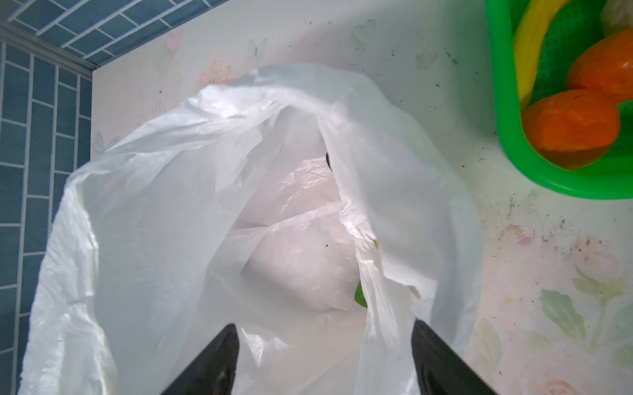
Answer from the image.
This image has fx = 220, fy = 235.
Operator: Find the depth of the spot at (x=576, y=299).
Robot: 236 millimeters
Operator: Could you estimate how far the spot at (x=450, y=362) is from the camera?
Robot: 70 millimeters
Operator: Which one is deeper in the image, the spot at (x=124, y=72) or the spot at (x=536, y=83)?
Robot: the spot at (x=124, y=72)
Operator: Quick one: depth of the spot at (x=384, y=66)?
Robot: 320 millimeters
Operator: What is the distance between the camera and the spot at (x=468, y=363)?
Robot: 265 millimeters
